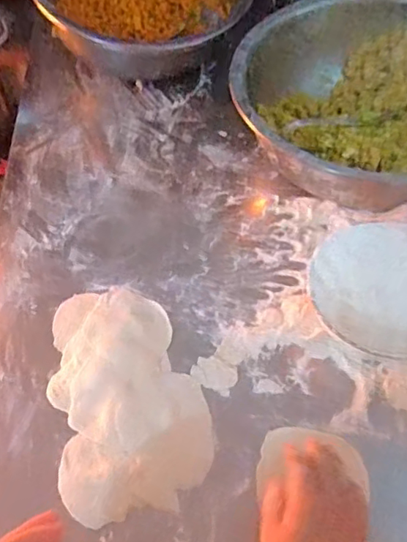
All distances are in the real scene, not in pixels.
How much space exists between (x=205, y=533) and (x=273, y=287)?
30.3cm

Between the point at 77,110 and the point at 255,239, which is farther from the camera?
the point at 77,110

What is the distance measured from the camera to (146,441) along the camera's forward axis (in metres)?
0.547

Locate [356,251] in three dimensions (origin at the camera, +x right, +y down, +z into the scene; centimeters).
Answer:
(17.3, -2.0, 64.7)

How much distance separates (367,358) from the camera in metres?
0.610

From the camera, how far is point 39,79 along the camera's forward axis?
37.27 inches

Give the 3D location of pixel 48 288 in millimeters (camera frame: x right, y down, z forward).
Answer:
(-197, 23, 679)

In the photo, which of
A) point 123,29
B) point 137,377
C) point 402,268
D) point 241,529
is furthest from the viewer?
point 123,29

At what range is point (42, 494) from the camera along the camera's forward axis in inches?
20.38

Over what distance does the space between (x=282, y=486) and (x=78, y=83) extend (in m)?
0.740

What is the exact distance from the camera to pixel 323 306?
62.8cm

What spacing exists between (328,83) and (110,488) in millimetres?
679

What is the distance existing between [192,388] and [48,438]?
16.6 cm

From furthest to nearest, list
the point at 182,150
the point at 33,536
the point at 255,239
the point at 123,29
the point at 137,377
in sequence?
the point at 123,29 → the point at 182,150 → the point at 255,239 → the point at 137,377 → the point at 33,536

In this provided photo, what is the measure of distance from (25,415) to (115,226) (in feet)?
0.941

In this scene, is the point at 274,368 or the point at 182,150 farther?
the point at 182,150

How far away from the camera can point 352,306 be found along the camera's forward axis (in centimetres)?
63.7

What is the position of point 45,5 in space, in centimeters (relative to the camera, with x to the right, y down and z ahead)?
(-24.4, -40.2, 86.5)

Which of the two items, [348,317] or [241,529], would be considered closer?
[241,529]

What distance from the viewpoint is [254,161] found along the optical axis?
815 mm

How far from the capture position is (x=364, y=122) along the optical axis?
0.732m

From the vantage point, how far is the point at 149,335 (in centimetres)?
62.4

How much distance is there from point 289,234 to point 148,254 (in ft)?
0.608
